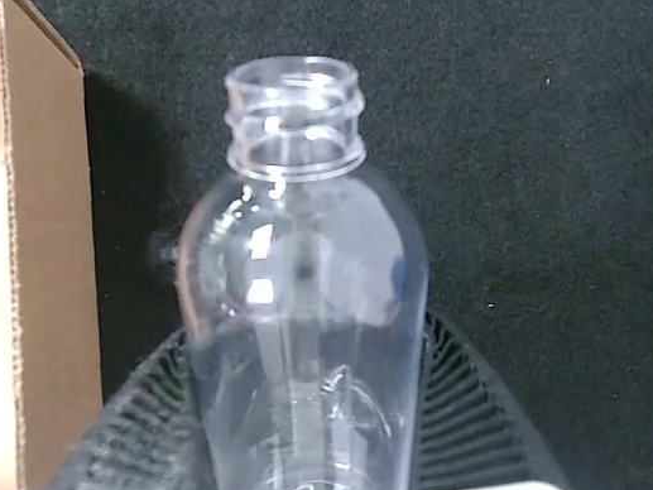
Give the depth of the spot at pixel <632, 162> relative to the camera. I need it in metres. Depth: 0.186 m.
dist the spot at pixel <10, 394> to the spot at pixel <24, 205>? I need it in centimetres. They're about 7.4 cm apart.
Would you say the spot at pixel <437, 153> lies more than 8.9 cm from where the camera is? Yes
